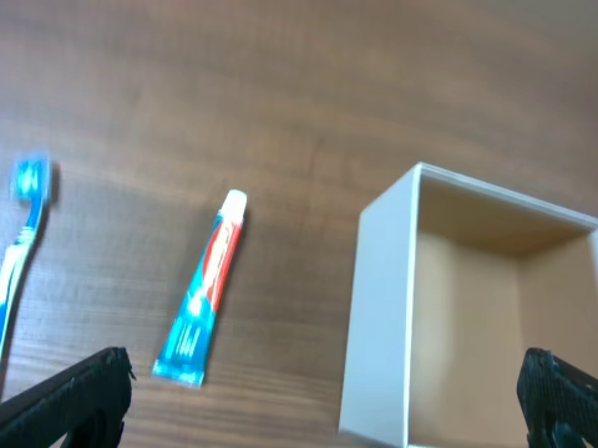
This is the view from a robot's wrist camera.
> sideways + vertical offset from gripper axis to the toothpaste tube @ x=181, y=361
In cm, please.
Aligning the claw with the toothpaste tube @ x=181, y=361 in the gripper frame takes 10.1 cm left and 13.6 cm down.
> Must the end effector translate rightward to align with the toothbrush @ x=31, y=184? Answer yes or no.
no
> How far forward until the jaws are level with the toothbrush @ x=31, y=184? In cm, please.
The approach depth from the fingertips to the toothbrush @ x=31, y=184 is about 19.4 cm.
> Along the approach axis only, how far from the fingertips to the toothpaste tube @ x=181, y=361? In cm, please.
For the fingertips to be even with the toothpaste tube @ x=181, y=361, the arm must advance 13.9 cm.
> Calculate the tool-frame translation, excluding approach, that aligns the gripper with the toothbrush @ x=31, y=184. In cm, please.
The alignment correction needed for the toothbrush @ x=31, y=184 in the gripper's frame is 20.7 cm left and 2.6 cm down.
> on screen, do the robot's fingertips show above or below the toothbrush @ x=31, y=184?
In the picture, the robot's fingertips are below the toothbrush @ x=31, y=184.
